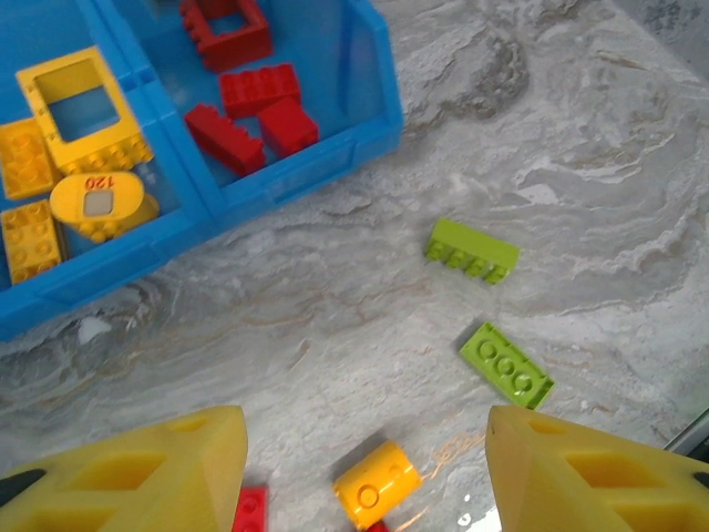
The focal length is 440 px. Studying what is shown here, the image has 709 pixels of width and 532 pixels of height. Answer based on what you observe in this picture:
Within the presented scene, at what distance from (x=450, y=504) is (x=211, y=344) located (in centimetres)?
19.4

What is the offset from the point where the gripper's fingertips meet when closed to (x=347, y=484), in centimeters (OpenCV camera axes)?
(-0.9, 9.6, 16.7)

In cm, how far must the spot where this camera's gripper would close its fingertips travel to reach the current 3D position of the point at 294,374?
22.0

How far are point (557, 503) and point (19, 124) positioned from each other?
417mm

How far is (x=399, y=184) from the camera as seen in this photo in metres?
0.361

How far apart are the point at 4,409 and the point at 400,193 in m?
0.318

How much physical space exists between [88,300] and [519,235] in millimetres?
321

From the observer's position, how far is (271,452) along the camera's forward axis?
0.937 feet

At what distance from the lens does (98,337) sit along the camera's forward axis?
304mm

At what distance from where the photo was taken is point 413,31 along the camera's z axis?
16.57 inches

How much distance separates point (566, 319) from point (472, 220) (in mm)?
105

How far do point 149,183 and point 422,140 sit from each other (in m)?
0.229

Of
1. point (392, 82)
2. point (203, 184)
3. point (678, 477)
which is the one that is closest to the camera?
point (678, 477)

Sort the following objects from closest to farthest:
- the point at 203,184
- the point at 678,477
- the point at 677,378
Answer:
the point at 678,477 < the point at 203,184 < the point at 677,378

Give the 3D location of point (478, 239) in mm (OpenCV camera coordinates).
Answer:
(85, -19, 313)

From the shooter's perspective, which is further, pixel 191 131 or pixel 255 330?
pixel 191 131

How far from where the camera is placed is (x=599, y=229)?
35.8 centimetres

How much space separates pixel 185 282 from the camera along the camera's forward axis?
322 millimetres

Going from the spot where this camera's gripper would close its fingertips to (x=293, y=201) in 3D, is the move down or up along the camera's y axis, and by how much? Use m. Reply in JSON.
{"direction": "up", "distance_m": 0.084}

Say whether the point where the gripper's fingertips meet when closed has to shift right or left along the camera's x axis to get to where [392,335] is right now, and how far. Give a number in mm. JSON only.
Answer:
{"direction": "right", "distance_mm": 23}

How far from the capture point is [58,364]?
0.296 metres

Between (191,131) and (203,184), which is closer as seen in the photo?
(203,184)

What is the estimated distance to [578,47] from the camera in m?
0.427

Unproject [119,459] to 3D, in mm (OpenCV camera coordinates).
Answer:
(-39, 31, 70)

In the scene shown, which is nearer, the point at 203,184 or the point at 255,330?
the point at 203,184

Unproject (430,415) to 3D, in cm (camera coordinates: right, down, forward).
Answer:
(4.9, 10.2, 30.0)

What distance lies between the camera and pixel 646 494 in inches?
2.25
